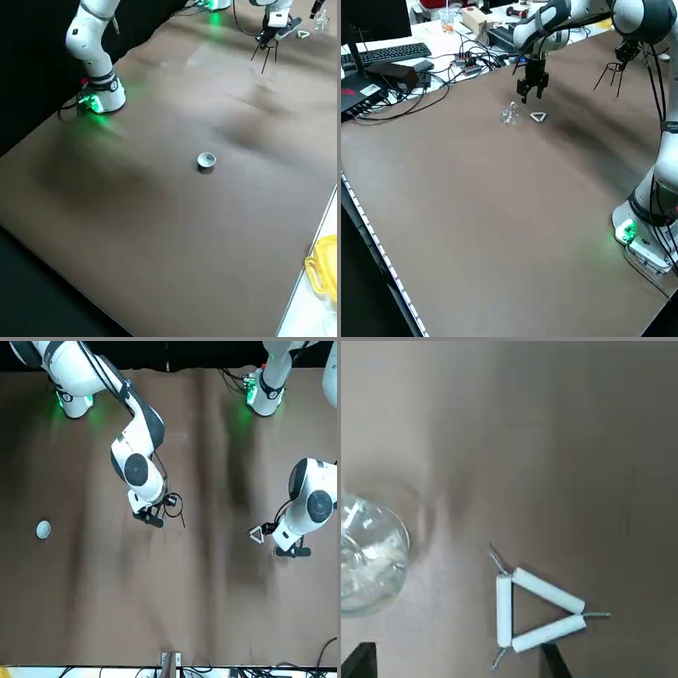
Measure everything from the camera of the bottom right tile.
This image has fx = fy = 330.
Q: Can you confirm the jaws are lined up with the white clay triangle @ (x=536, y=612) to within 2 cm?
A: No
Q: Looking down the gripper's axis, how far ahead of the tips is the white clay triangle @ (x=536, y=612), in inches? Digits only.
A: 3.5
